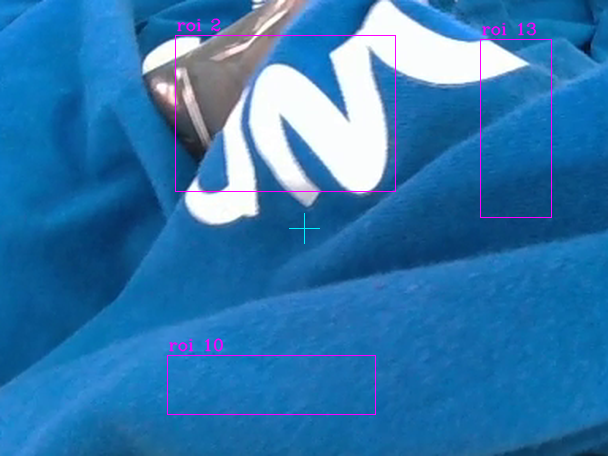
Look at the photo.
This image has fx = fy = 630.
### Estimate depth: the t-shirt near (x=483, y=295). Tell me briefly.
Looks like 6.9 cm.

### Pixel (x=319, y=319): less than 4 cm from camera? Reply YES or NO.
NO

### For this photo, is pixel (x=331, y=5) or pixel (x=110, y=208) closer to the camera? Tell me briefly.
Pixel (x=331, y=5) sits closer.

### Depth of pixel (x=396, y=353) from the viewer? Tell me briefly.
The camera is 7.1 cm from pixel (x=396, y=353).

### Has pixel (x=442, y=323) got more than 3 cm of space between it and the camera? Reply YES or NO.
YES

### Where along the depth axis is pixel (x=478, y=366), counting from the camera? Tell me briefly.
Approximately 6.7 cm.

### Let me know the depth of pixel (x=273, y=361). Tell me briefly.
Approximately 7.8 cm.

